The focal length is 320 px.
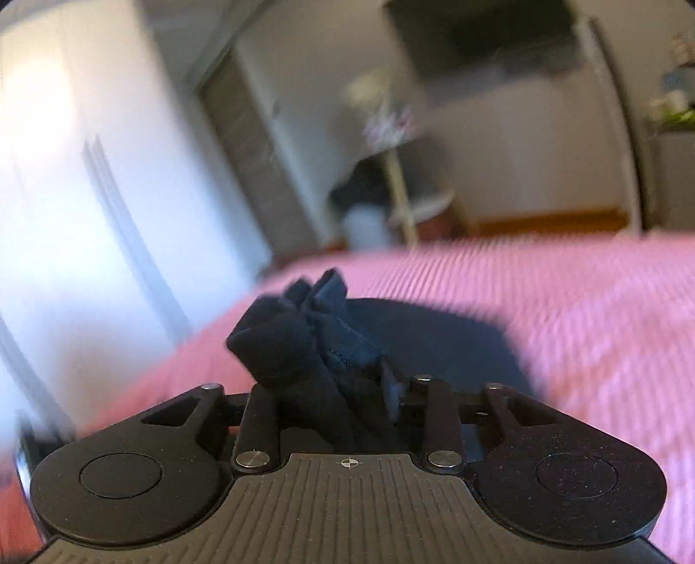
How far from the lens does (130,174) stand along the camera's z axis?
4.102ft

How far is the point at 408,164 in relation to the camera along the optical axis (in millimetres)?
1971

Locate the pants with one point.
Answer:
(278,343)

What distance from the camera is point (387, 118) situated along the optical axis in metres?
1.561

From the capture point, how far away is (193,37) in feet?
7.453

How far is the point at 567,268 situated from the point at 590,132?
4.810 feet

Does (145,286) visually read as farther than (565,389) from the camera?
Yes

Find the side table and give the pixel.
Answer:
[404,187]

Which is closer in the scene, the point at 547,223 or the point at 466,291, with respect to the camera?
the point at 466,291

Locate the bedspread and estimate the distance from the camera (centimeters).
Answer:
[587,326], 27.0 centimeters

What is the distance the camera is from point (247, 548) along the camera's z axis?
1.44 inches

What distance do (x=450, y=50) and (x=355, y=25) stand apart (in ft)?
2.368

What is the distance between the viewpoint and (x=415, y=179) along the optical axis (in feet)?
6.529

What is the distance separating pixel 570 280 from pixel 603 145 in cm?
150.2

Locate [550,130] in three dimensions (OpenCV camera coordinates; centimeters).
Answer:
(104.0, -86.0, 131.8)

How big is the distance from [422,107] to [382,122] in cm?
35.5

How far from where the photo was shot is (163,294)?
1.358 meters

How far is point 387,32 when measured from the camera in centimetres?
149.5

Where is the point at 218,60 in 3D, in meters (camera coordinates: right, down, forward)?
(-1.411, -2.454, 2.550)

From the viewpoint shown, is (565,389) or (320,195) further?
(320,195)
